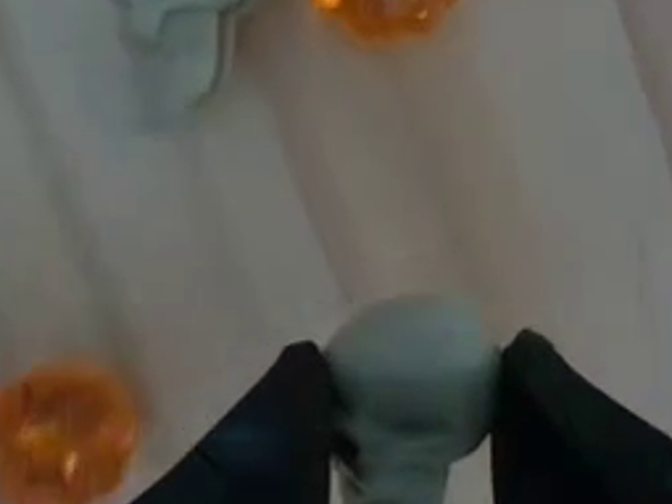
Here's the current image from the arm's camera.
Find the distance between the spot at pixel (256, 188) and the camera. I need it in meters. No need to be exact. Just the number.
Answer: 0.14
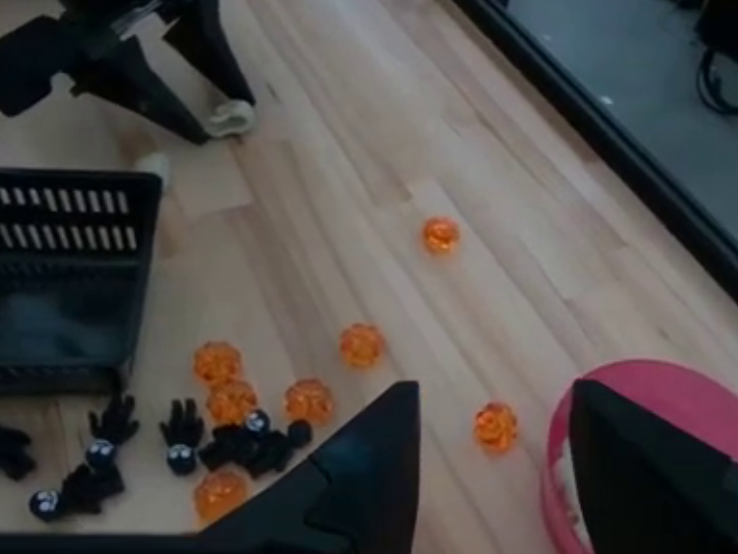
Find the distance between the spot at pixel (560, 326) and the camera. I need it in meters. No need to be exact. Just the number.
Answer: 0.36
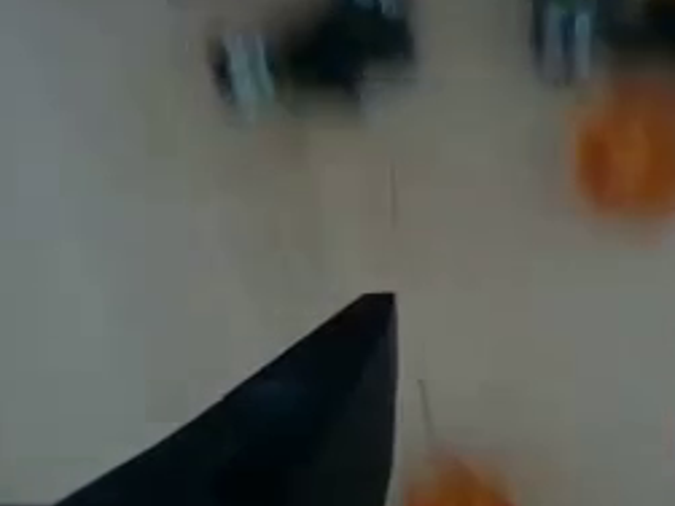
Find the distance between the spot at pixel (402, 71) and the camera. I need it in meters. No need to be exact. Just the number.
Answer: 0.15
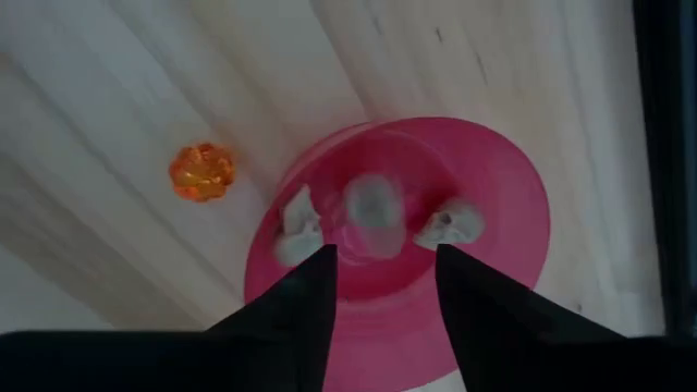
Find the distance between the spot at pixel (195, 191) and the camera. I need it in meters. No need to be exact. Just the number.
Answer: 0.13
